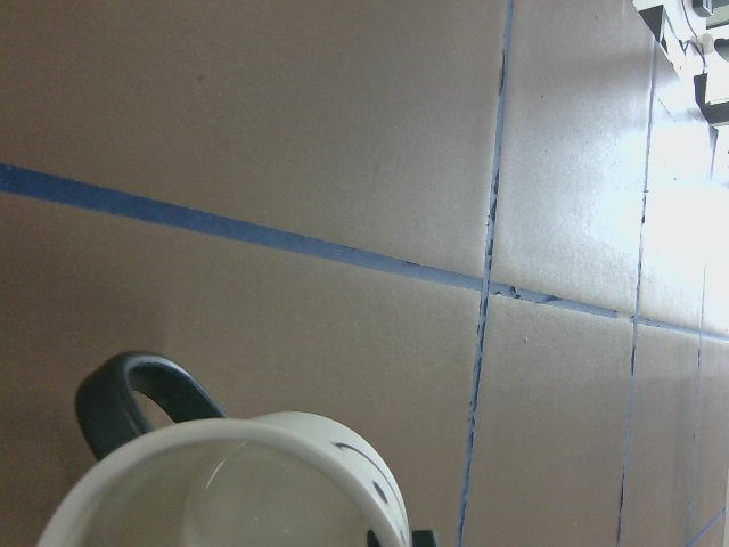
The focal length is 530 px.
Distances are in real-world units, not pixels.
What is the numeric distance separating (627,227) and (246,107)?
56.3 cm

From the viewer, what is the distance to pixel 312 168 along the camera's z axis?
0.293m

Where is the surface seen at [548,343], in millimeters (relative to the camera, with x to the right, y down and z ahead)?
(179, 66, 514)

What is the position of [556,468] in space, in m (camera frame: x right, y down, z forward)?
(0.196, 0.197, 0.538)

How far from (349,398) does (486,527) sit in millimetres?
213

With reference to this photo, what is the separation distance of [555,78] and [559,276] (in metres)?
0.192

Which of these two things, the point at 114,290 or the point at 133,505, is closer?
the point at 133,505

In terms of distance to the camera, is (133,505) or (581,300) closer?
(133,505)

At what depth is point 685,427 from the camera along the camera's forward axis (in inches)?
36.09

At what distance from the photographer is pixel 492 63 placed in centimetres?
42.5

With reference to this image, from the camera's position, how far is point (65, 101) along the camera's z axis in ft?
0.666

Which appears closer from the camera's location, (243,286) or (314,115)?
(243,286)

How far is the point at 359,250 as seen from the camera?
1.057ft

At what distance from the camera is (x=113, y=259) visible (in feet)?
0.714

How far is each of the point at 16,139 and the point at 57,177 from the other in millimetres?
18

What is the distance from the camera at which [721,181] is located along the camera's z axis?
1058mm

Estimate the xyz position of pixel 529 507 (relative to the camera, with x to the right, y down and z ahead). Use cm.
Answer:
(15.5, 21.8, 49.7)

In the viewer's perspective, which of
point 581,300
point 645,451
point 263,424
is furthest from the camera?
point 645,451

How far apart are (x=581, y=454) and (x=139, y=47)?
573mm

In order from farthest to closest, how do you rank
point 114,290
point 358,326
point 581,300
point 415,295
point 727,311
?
point 727,311 → point 581,300 → point 415,295 → point 358,326 → point 114,290

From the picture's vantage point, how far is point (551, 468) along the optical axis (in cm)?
52.9

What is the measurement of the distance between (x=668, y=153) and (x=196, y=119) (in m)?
0.769

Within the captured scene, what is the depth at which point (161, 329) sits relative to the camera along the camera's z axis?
0.234 meters
